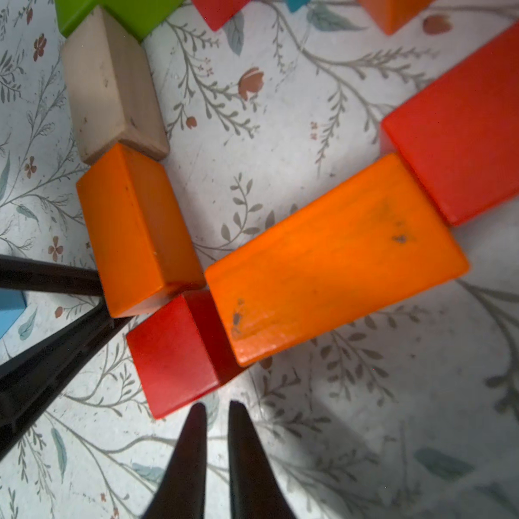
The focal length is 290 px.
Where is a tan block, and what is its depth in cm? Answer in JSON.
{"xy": [109, 85], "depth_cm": 11.9}
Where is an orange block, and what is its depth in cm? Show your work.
Position in the image: (132, 229)
Endpoints: (90, 242), (180, 211)
Apparent size = sqrt((180 - 90)^2 + (242 - 211)^2) = 95 px
True size ≈ 3.8 cm
Distance = focal length * true size / apparent size = 290 * 3.8 / 95 = 11.6 cm
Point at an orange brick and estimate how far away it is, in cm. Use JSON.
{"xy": [334, 255], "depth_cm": 7.3}
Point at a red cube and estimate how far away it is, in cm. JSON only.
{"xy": [177, 355], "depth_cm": 9.3}
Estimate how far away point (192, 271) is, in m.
0.117
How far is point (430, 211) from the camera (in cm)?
6.4
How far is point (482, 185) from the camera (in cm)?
6.1
